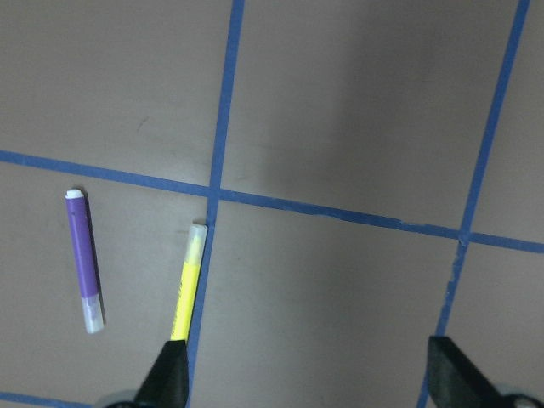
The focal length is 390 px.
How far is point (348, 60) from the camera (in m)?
0.343
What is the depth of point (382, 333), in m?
0.394
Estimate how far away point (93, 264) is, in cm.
36.9
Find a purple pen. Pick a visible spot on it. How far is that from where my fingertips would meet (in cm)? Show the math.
Where the fingertips would meet: at (304, 346), depth ≈ 16.0 cm
Purple pen: at (76, 207), depth ≈ 34.9 cm
Forward = object depth - fingertip depth = 34.9 - 16.0 = 18.9 cm
Right of the fingertips ≈ -18.7 cm
Down from the fingertips ≈ -5.5 cm
Total distance = √(forward² + right² + down²) = √(18.9² + (-18.7)² + (-5.5)²) = 27.2 cm
